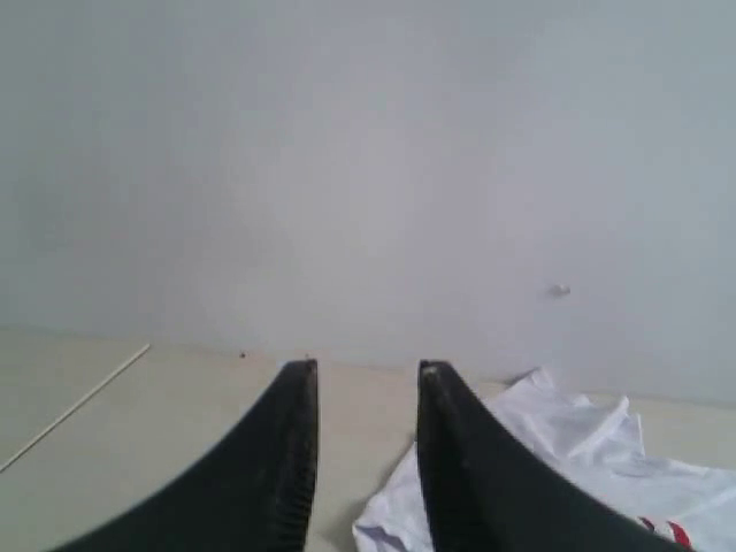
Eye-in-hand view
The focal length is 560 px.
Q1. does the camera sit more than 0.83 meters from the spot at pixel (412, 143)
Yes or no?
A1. No

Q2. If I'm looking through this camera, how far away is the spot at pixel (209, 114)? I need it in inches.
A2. 25.3 inches

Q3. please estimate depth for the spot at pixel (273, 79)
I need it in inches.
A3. 24.5 inches

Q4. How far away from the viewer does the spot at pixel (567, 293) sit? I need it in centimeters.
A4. 66.5 centimeters

